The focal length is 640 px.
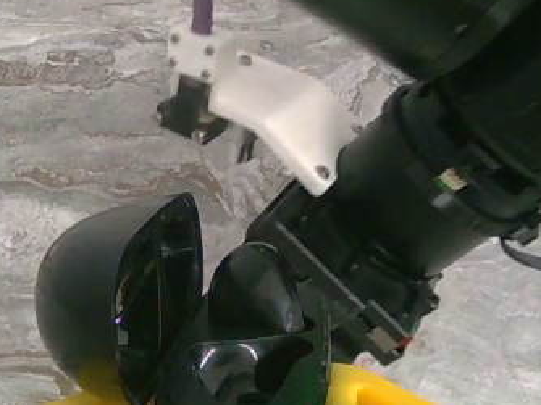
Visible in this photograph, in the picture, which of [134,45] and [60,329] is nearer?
[60,329]

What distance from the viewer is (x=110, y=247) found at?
2.58 inches

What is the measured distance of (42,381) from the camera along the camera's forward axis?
0.288m

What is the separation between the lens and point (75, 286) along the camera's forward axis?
6.5 centimetres

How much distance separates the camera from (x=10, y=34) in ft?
1.394

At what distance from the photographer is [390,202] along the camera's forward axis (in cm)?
20.1

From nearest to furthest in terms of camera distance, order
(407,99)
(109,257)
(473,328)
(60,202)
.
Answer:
(109,257) < (407,99) < (60,202) < (473,328)

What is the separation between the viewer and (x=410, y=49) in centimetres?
16.3

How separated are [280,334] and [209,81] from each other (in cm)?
16.5

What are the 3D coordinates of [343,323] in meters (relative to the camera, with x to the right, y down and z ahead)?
(0.025, 0.042, 0.228)

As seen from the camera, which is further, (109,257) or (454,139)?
(454,139)

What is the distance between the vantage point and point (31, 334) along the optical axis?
0.984ft

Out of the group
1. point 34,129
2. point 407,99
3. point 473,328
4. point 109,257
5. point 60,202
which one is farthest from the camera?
point 473,328

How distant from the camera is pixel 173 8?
0.515 meters

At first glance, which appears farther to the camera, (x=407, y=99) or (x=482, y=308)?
(x=482, y=308)

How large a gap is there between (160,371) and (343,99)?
47.0 centimetres

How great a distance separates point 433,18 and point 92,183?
262 millimetres

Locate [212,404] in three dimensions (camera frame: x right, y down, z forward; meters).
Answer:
(-0.006, 0.020, 0.065)

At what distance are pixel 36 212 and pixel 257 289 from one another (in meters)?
0.299

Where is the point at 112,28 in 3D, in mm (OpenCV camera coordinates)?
(-121, -134, 471)

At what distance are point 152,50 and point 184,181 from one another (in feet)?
0.427

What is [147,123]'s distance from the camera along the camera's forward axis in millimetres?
420

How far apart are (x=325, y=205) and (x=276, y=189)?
21.1 cm
